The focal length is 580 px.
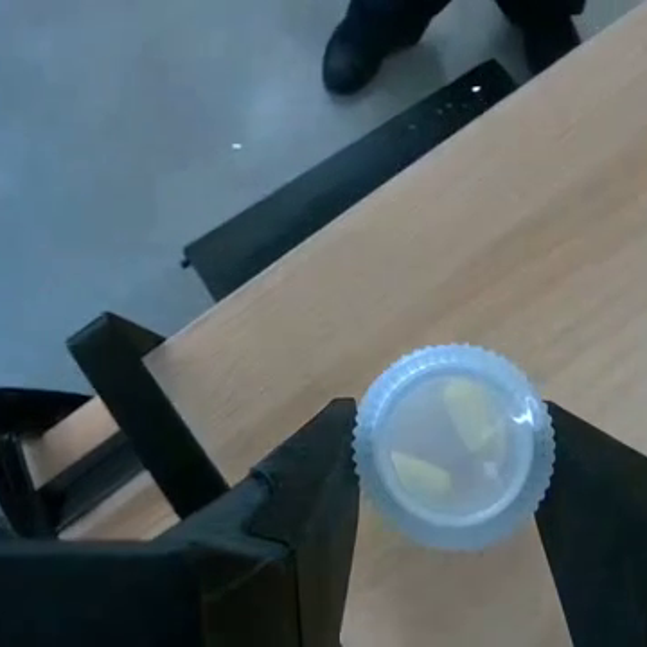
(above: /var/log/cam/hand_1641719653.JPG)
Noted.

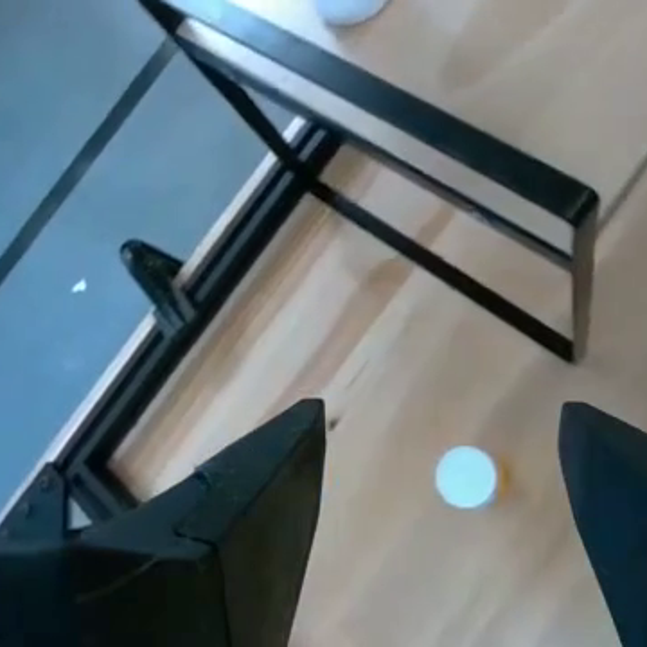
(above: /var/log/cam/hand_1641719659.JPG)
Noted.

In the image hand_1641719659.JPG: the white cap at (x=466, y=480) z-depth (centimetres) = 25.0
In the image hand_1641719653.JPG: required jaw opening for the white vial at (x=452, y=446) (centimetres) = 3.1
